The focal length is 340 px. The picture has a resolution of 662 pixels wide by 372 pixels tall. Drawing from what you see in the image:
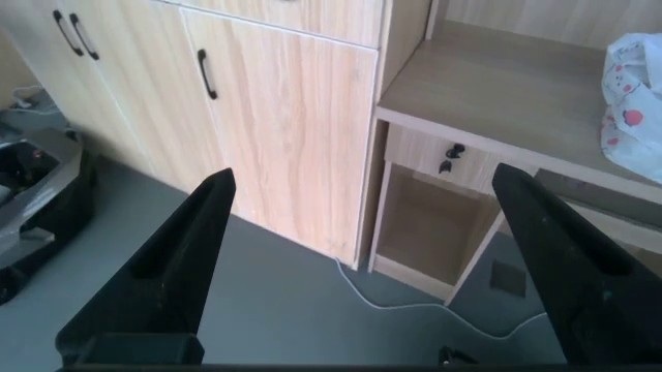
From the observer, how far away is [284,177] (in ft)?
3.059

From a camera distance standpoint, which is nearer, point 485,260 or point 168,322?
point 168,322

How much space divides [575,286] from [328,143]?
70.9 centimetres

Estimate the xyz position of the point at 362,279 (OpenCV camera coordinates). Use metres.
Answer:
(0.105, 0.292, 1.151)

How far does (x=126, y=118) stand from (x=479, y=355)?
1.304m

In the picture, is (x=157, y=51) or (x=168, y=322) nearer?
(x=168, y=322)

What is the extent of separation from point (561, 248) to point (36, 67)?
1.534m

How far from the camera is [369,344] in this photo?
1024mm

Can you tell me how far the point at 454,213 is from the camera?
1168 millimetres

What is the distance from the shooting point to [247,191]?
1066 mm

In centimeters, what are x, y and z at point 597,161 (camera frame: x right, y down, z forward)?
(45.1, -5.4, 57.7)

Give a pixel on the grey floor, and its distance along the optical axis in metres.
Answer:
(280, 300), 1.110 metres

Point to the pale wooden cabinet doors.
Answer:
[290,134]

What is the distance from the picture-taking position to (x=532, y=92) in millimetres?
704

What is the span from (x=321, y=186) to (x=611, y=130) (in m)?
0.603

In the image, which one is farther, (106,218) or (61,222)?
(106,218)

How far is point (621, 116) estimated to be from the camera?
562 mm

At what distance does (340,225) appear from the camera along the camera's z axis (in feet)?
3.229

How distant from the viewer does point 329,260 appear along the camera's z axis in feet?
3.912
